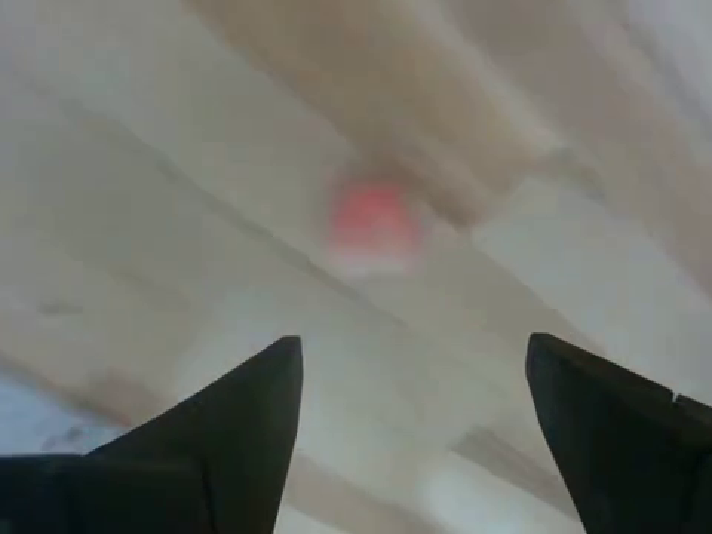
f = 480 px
The camera is separated from the surface at (x=485, y=60) by 0.140 m.
The surface at (x=534, y=282) lies at roughly 0.182 m from the camera.
In this image, the depth of the surface at (x=641, y=484) is roughly 0.067 m.
